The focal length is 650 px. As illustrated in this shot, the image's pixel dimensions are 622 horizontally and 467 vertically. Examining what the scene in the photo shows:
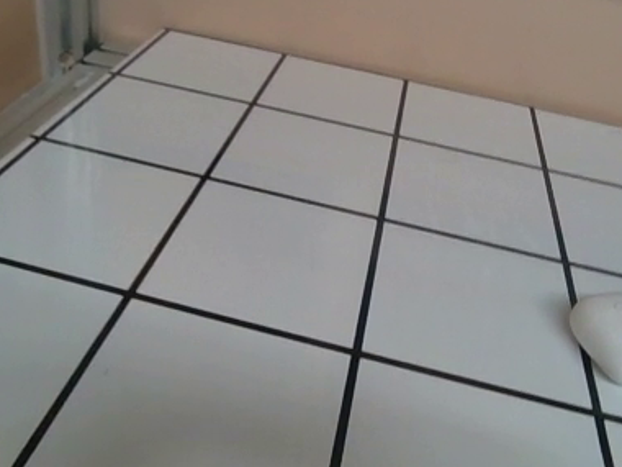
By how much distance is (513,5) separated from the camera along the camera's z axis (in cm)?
46.9

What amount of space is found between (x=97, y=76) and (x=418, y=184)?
24.9 cm

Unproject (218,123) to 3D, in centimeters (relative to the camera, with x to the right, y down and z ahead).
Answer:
(-5.9, -7.0, 41.1)

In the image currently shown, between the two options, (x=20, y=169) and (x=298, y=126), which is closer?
(x=20, y=169)

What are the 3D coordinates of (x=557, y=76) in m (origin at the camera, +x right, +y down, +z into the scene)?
(0.190, -0.121, 0.493)

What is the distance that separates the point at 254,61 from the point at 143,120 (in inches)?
5.20

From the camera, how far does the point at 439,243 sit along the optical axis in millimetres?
342

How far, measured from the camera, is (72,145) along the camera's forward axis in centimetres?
36.6

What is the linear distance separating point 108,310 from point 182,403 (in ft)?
0.186

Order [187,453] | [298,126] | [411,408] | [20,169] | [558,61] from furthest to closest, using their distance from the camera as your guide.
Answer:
[558,61] > [298,126] > [20,169] > [411,408] > [187,453]

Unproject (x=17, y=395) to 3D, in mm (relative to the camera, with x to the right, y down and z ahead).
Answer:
(-104, 57, 231)

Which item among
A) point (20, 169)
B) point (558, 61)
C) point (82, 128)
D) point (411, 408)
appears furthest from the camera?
point (558, 61)

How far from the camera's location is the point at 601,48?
1.560 feet

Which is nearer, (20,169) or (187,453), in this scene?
(187,453)

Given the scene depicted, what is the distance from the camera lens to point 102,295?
0.276 m

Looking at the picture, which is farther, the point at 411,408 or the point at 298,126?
the point at 298,126

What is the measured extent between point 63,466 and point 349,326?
0.125 metres

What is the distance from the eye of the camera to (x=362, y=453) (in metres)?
0.235

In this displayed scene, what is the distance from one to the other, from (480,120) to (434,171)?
0.095 metres

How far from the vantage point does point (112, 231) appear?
1.017 feet

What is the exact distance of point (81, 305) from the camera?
0.883 feet

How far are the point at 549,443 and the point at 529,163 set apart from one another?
0.745ft

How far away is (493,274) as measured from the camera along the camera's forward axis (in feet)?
1.077
